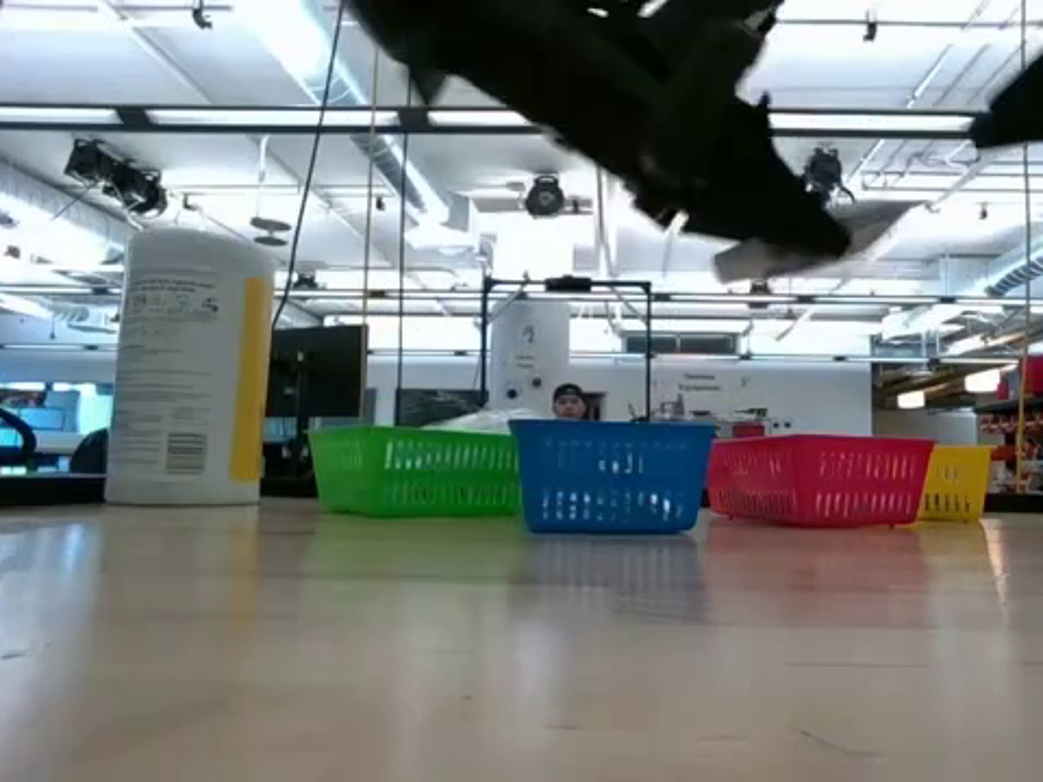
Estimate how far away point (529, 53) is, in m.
0.302
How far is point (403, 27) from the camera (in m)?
0.318
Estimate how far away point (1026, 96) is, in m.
0.289
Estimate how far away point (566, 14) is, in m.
0.303
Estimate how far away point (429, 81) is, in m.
0.329
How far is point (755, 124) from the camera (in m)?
0.294
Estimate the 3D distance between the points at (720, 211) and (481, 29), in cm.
12.9
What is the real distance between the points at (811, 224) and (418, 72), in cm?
18.7
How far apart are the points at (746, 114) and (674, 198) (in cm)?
7.2
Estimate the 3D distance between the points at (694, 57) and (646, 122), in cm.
2.6
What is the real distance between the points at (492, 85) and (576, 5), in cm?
5.0
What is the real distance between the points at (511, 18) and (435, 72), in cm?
5.0
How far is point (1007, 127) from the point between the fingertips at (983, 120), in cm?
2.2
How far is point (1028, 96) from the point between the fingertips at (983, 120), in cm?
2.6
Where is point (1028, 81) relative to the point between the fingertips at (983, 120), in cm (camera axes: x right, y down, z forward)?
0.5, -0.6, -2.6
